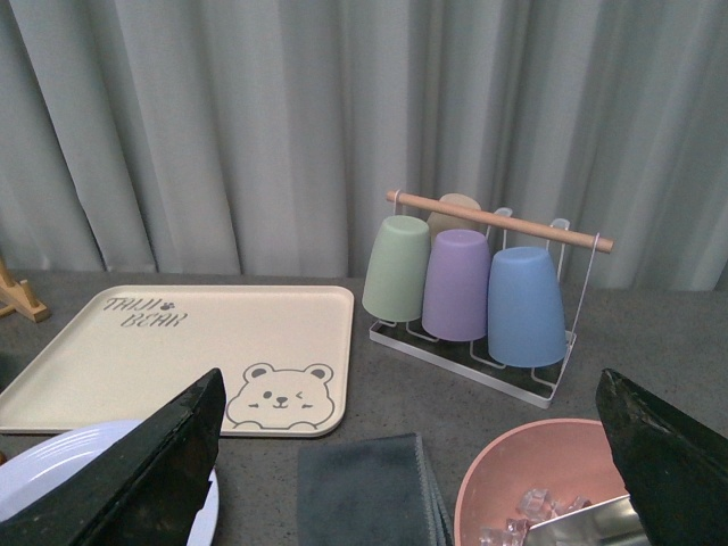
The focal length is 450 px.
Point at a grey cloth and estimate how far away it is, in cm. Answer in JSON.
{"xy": [364, 494], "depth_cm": 38.0}
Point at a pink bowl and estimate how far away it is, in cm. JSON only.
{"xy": [534, 482], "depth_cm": 34.6}
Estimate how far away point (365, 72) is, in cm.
59.2
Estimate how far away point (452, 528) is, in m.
0.349
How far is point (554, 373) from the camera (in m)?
0.505
